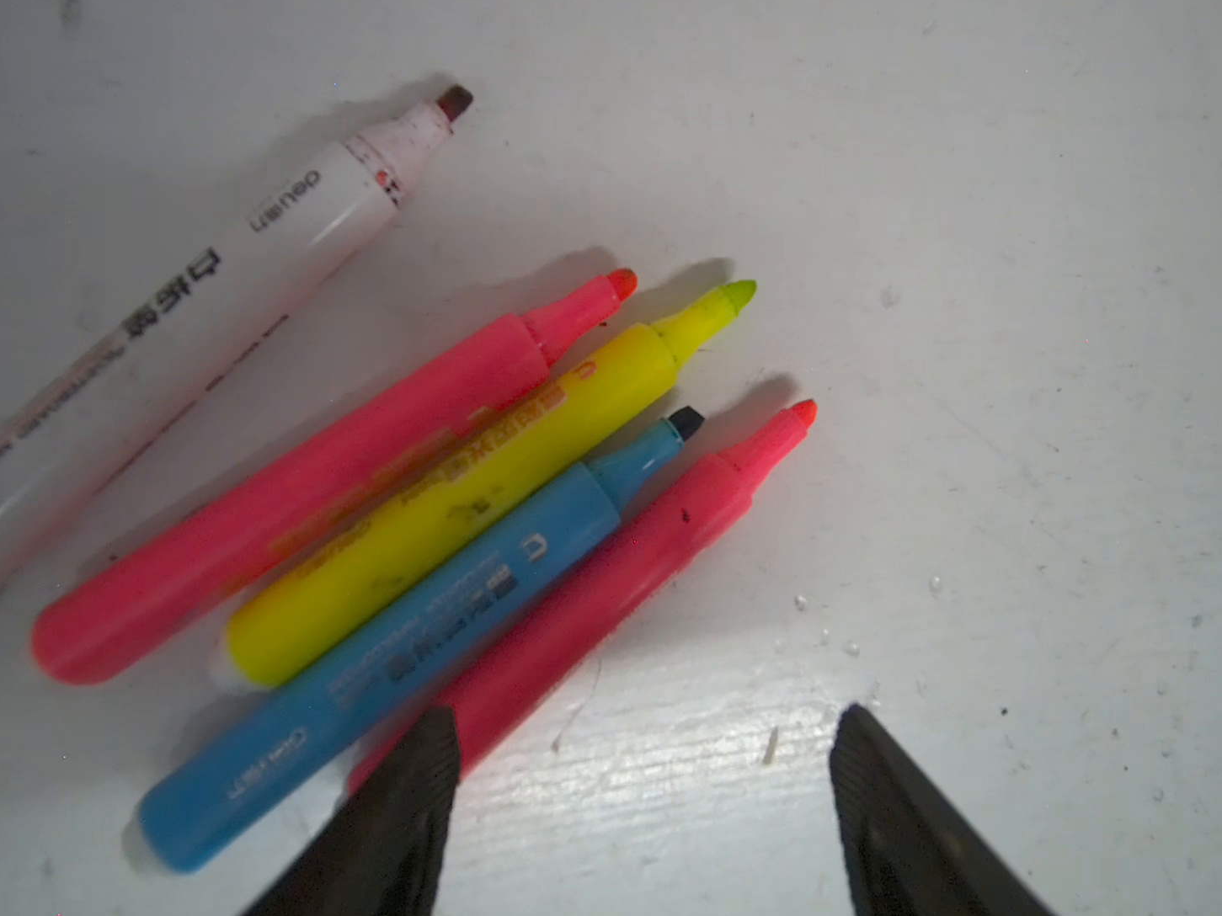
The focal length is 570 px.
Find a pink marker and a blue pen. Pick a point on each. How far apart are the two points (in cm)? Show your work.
Pink marker: at (130, 607), depth ≈ 9.4 cm
Blue pen: at (439, 625), depth ≈ 10.6 cm
Offset in the image plane ≈ 4.8 cm
Depth offset = 10.6 - 9.4 = 1.2 cm
Straight-line distance = √(offset in the image plane² + depth offset²) = √(4.8² + 1.2²) = 4.9 cm
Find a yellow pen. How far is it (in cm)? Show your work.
Pixel: (417, 530)
Edges: (217, 679), (749, 280)
Span in the image = √((749 - 217)² + (679 - 280)²) = 665 px
Actual span ≈ 12.2 cm
Depth = focal length × actual span / span in the image = 570 × 12.2 / 665 = 10.5 cm
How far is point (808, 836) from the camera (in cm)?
13.9
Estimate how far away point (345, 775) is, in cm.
11.4
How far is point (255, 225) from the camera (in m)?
0.10
